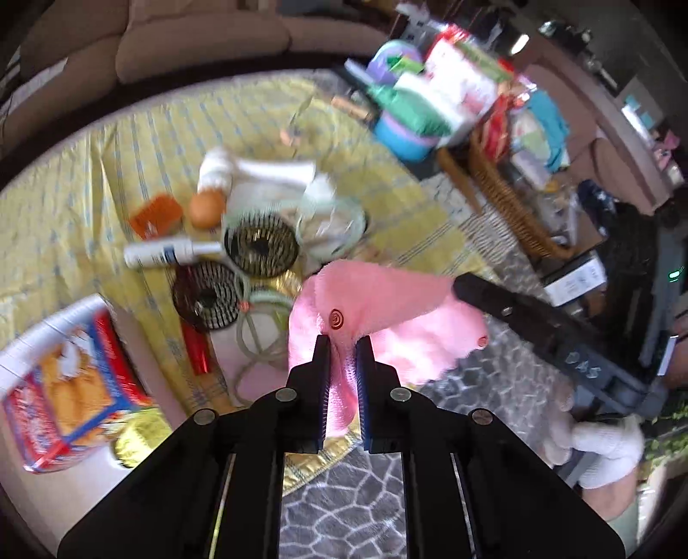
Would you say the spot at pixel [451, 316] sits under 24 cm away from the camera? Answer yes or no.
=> Yes.
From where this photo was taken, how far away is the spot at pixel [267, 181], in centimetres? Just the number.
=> 28.1
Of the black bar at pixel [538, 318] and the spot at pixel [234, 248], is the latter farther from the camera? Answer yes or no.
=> Yes.
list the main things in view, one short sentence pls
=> There's a cloth in a gripper, a second black gripper arm, two round dark mesh items, a white tube, a box with food pictured on it, a wicker basket, a checked cloth and a brown sofa.
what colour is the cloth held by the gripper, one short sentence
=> The cloth in the gripper is pink.
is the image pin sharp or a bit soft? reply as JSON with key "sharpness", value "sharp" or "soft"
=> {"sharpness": "soft"}
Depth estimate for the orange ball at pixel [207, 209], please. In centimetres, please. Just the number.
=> 22.0
